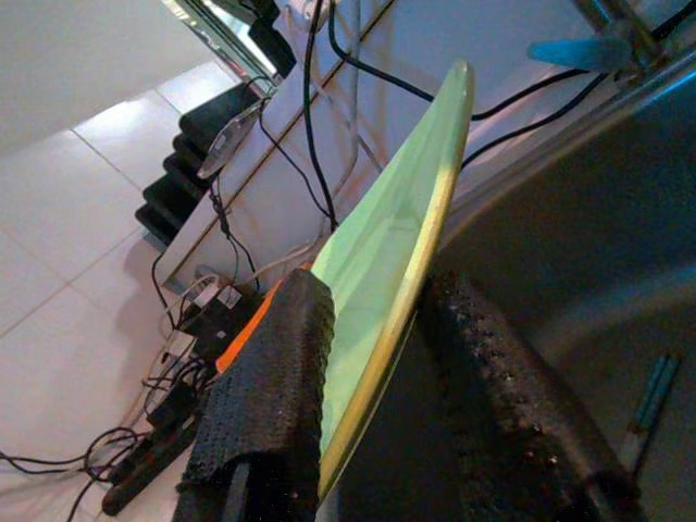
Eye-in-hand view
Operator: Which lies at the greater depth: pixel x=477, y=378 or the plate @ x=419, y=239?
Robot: plate @ x=419, y=239
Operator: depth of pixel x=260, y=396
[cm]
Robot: 6.3
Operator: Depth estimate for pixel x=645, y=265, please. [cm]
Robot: 39.3
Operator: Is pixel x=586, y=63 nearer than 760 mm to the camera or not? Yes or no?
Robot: yes
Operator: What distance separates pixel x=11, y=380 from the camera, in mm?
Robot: 745
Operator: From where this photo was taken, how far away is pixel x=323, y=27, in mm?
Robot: 458
